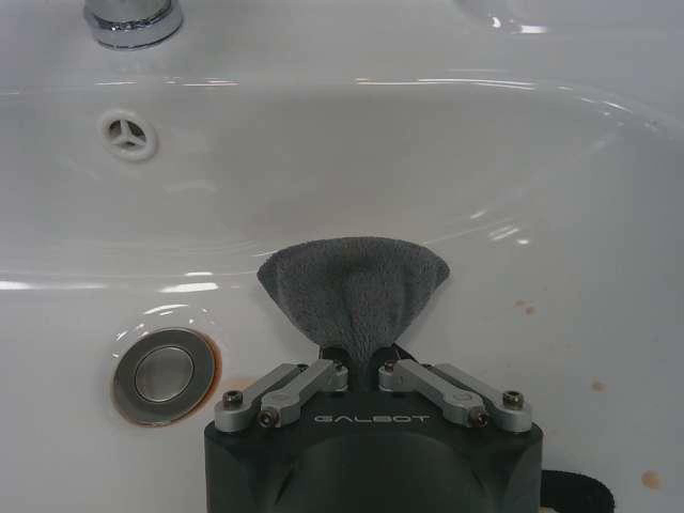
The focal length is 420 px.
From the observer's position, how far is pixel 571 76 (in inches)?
7.75

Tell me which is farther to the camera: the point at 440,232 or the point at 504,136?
the point at 440,232

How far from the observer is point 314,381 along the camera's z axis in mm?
136

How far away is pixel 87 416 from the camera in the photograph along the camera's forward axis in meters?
0.230

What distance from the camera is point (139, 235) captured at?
0.248 m

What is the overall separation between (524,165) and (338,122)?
0.102 m

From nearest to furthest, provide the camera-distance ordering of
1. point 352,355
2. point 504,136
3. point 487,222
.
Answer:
point 352,355 < point 504,136 < point 487,222

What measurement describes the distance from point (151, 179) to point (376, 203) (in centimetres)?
12.5

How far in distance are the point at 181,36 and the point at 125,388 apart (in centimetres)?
19.6

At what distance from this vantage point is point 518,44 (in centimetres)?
21.1

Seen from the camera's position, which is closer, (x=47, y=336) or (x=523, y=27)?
(x=523, y=27)

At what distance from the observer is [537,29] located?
0.694 feet

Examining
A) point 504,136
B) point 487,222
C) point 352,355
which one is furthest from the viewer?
point 487,222

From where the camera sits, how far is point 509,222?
0.779ft

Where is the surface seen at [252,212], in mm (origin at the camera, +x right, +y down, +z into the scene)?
(-49, -27, 243)

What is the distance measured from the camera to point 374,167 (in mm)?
224

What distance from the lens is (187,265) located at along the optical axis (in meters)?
0.260

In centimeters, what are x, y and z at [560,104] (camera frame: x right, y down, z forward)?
(10.8, -7.5, 19.8)

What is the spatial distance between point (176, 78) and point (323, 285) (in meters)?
0.123

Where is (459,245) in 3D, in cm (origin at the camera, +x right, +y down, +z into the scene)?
(7.2, -0.8, 24.4)

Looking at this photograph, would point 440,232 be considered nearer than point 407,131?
No

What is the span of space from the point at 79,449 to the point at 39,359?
6.1cm

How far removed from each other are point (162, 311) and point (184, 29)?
0.530 feet
